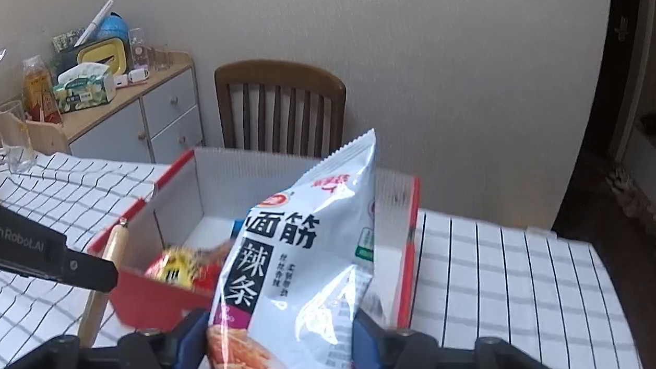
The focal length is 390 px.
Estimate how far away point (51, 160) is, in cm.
70.2
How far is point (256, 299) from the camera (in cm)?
13.3
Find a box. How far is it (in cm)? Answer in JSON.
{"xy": [211, 188], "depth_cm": 49.8}
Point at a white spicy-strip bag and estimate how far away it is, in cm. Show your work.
Location: (295, 277)
Edge pixels: (226, 259), (366, 290)
Apparent span = √((366 - 226)² + (290 - 259)²) = 143 px
Physical span ≈ 5.2 cm
Depth = focal length × physical span / apparent span = 390 × 5.2 / 143 = 14.2 cm
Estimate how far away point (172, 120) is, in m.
1.127
